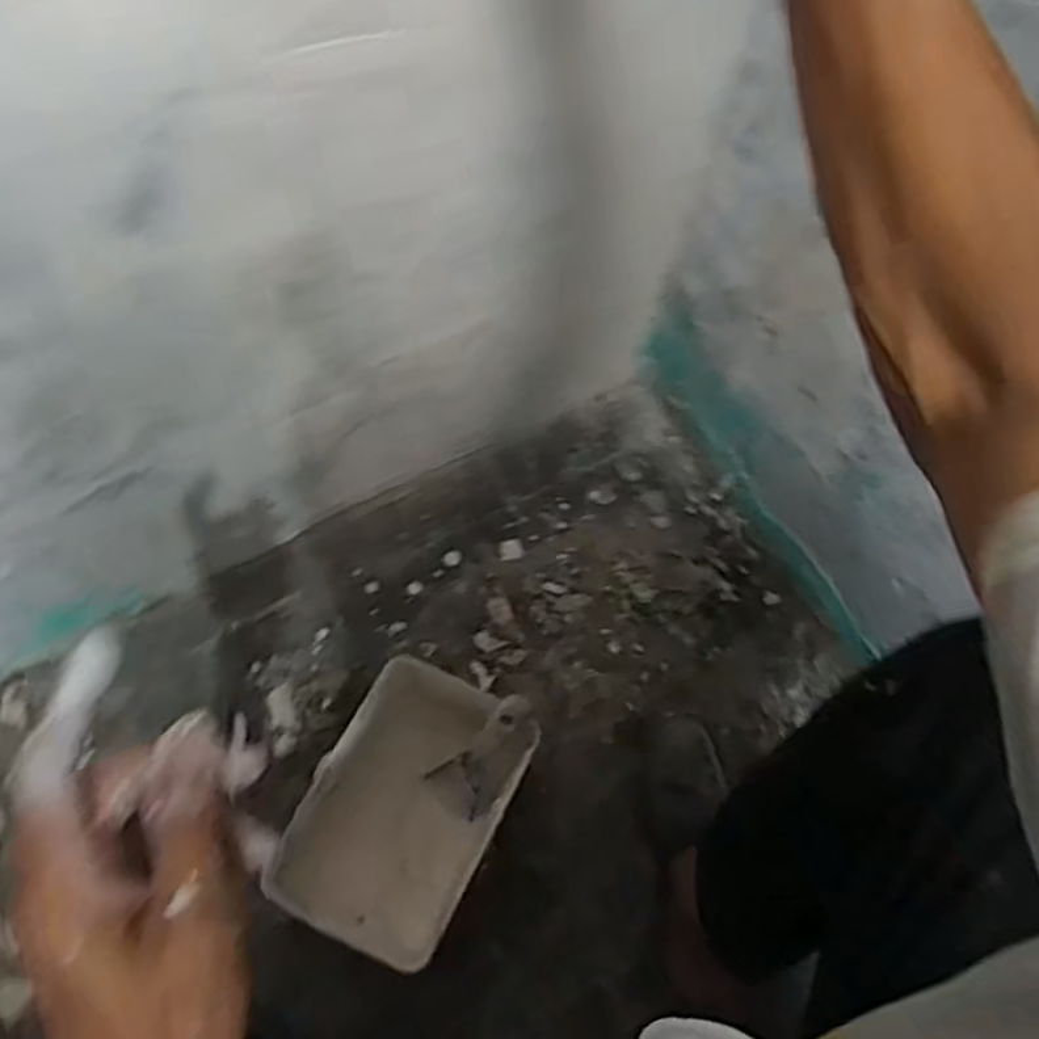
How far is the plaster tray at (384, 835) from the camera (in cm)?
79.8
